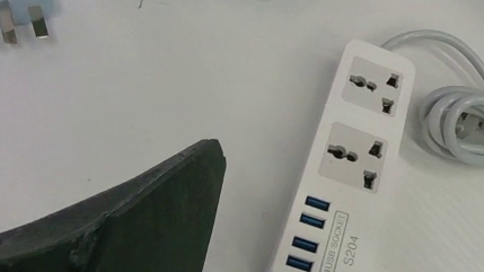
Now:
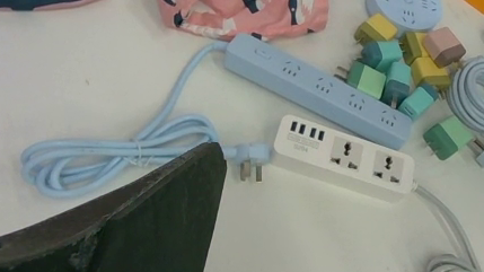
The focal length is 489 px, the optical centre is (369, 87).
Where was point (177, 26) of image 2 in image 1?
out of view
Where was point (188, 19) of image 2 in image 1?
out of view
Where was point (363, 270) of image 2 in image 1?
[278, 131]
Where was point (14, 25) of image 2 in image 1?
out of view
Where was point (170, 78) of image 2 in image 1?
out of view
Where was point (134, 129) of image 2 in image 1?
out of view
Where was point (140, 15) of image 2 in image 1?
out of view
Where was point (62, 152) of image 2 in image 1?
out of view
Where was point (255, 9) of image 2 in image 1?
out of view
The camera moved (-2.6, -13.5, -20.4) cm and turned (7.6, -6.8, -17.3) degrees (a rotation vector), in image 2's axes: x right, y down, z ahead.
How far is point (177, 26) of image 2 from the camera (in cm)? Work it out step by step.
Match in image 1: out of view, so can't triangulate
Depth by eye ~ 54.2 cm
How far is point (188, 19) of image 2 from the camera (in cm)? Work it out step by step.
Match in image 1: out of view, so can't triangulate
Depth by eye ~ 56.7 cm
